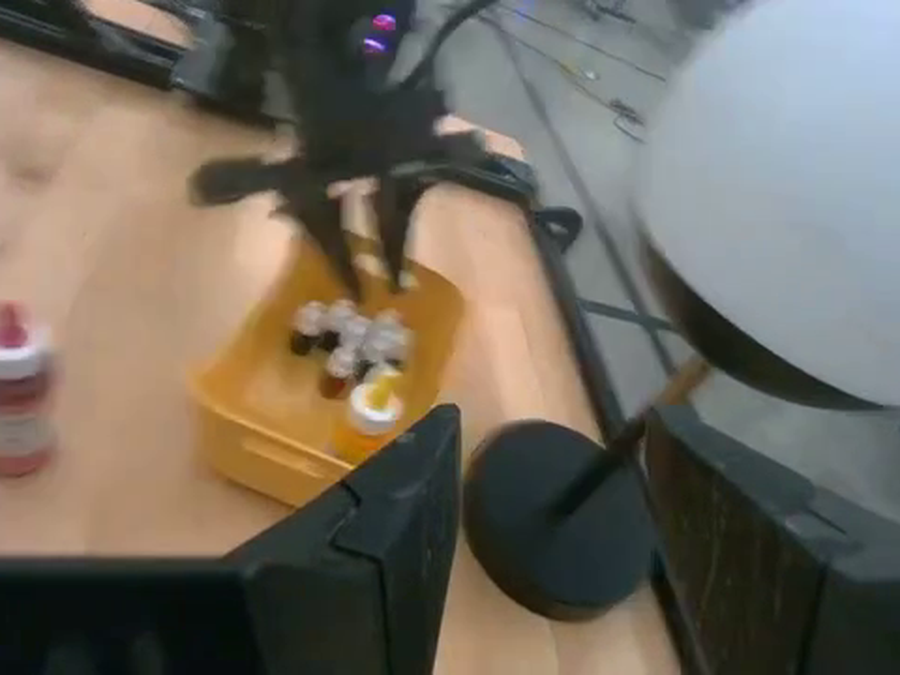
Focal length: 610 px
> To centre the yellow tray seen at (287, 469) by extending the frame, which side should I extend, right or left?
left
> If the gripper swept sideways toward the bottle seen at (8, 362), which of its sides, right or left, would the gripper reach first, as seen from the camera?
right
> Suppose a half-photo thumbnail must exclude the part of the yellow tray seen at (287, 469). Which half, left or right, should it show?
right
